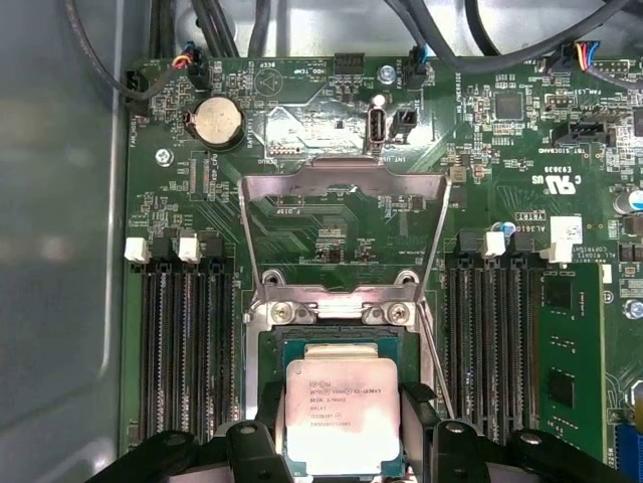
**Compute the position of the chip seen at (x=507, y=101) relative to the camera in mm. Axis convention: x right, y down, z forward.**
(80, -62, 168)

